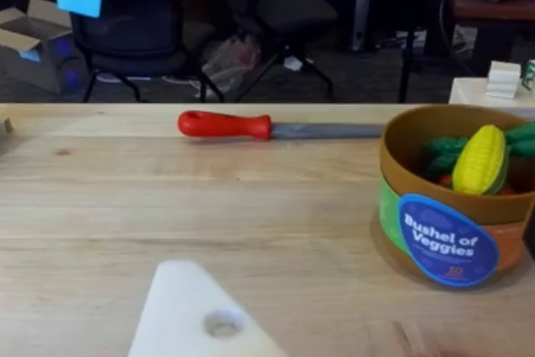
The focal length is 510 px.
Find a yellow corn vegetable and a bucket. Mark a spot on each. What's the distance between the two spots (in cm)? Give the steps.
Yellow corn vegetable: pixel (481, 156), depth ≈ 36.4 cm
Bucket: pixel (457, 236), depth ≈ 35.6 cm
Difference in the image plane ≈ 6.0 cm
Depth difference = 36.4 - 35.6 = 0.8 cm
Distance = √(difference in the image plane² + depth difference²) = √(6.0² + 0.8²) = 6.1 cm
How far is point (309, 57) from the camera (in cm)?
321.9
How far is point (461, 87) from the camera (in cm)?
58.6
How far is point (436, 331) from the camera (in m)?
0.36
